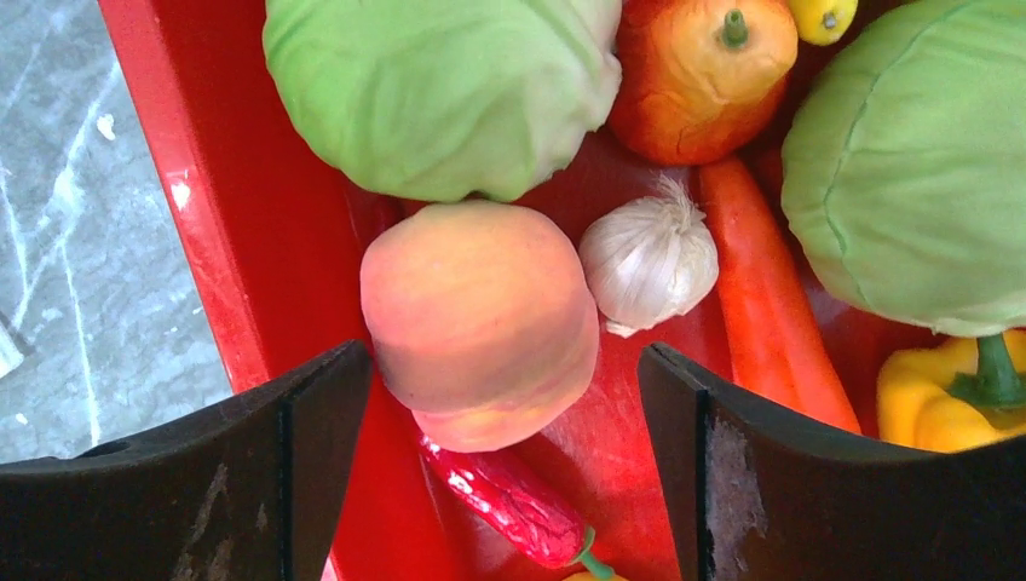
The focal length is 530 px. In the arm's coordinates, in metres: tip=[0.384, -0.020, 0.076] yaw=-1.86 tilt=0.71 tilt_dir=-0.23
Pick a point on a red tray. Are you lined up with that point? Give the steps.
Red tray: at (280, 224)
Where the gripper would land if lowered vertically: (502, 353)
Error right in the picture ≈ -0.069 m
Error up in the picture ≈ 0.036 m
Picture right, in the arm's axes = (cos(yaw), sin(yaw)) = (cos(-1.86), sin(-1.86)) = (-0.285, -0.958)
Picture up, in the arm's axes = (-sin(yaw), cos(yaw)) = (0.958, -0.285)
Move = error right × picture right + error up × picture up = -0.069 × (-0.285, -0.958) + 0.036 × (0.958, -0.285) = (0.054, 0.056) m
Target = tip + move = (0.384, -0.020) + (0.054, 0.056) = (0.438, 0.036) m
Distance to move = √(0.054² + 0.056²) = 0.078 m
Lined up (within 0.02 m)? 0.078 ≥ 0.02, so no
